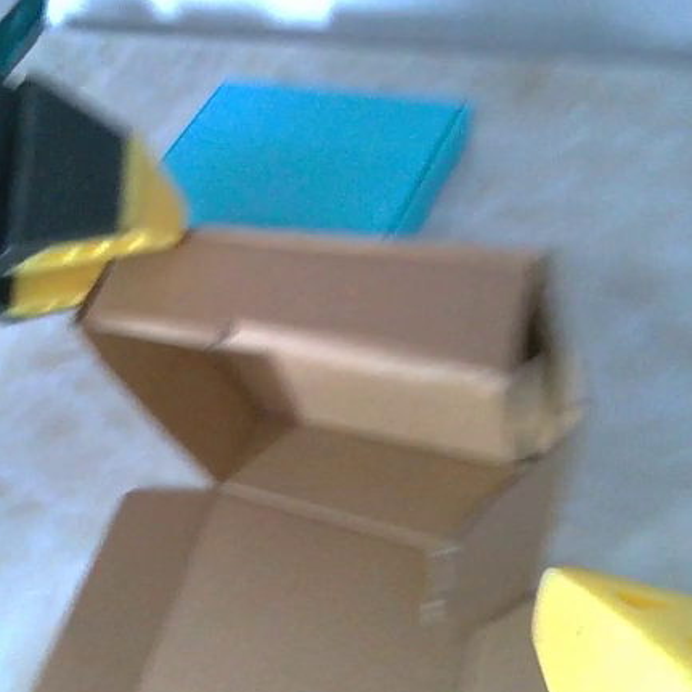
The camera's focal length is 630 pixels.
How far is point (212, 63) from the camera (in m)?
0.58
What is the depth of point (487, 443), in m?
0.30
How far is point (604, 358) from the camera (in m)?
0.32
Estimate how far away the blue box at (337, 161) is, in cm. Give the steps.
Actual size ≈ 20.2 cm
Edges: (169, 151), (451, 168)
Apparent size = √((451 − 169)² + (168 − 151)²) = 283 px
Distance from the camera = focal length × actual size ÷ apparent size = 630 × 20.2 ÷ 283 = 45.0 cm
